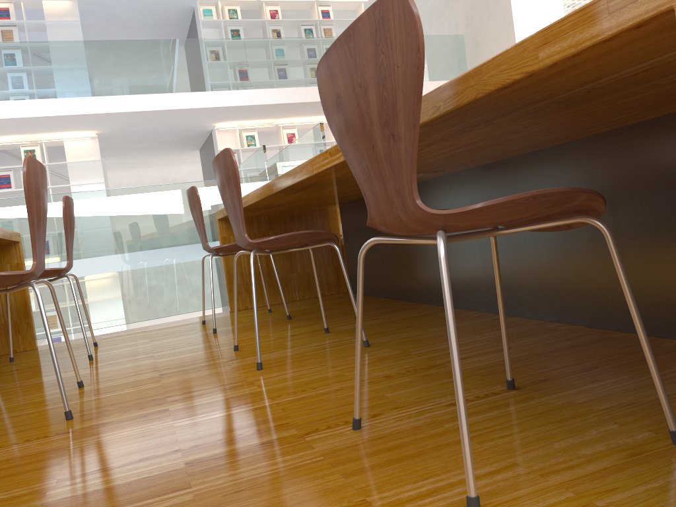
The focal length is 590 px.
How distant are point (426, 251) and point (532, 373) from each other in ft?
4.33

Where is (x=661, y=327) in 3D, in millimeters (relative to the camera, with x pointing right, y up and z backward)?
(834, -192, -1511)

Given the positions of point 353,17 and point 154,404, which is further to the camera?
point 353,17

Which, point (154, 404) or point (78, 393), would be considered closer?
point (154, 404)

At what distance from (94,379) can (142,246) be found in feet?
4.83

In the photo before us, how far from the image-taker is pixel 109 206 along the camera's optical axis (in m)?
3.29

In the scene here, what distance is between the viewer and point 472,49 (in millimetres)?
9407

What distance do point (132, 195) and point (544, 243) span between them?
2.36 metres

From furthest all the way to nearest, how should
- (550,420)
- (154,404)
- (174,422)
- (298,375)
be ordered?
1. (298,375)
2. (154,404)
3. (174,422)
4. (550,420)

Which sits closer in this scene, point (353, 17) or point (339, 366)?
point (339, 366)

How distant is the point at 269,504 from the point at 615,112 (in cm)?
104

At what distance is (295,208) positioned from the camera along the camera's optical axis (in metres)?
3.38

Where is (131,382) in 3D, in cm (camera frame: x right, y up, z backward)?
(-66, -41, -186)

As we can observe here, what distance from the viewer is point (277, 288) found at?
11.8 ft

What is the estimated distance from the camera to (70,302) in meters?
3.19

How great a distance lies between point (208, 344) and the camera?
2398 millimetres

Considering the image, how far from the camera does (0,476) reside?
1143mm

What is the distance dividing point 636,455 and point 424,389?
1.78ft

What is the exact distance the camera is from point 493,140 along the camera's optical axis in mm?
1460

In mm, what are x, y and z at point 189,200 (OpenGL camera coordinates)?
(-722, 259, -2852)

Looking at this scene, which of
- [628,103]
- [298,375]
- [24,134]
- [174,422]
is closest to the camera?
[628,103]

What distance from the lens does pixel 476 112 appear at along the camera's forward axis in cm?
102

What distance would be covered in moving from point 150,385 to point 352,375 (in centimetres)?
65
